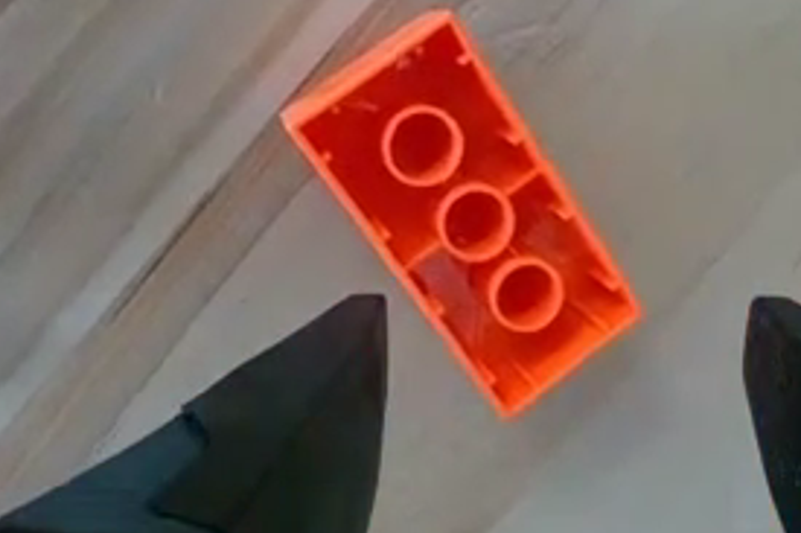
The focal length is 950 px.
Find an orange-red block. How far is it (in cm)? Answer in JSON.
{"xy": [409, 129], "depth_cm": 15.5}
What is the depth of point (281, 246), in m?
0.173
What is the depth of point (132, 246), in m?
0.165
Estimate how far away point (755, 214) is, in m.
0.199
